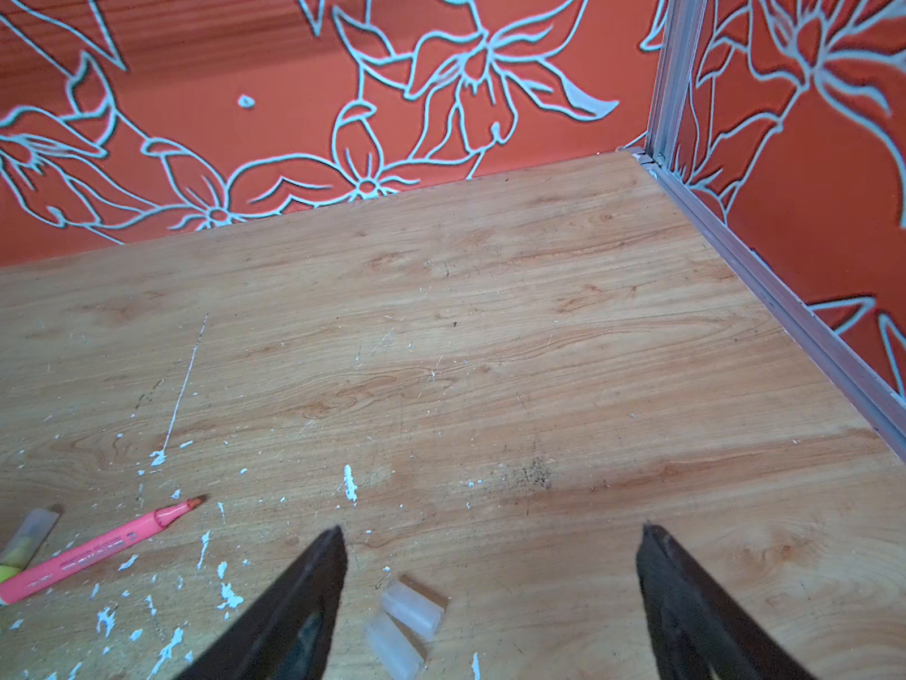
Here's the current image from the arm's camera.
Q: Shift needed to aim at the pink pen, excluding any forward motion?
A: Left by 296 mm, down by 165 mm
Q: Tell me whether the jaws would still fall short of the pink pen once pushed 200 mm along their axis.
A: No
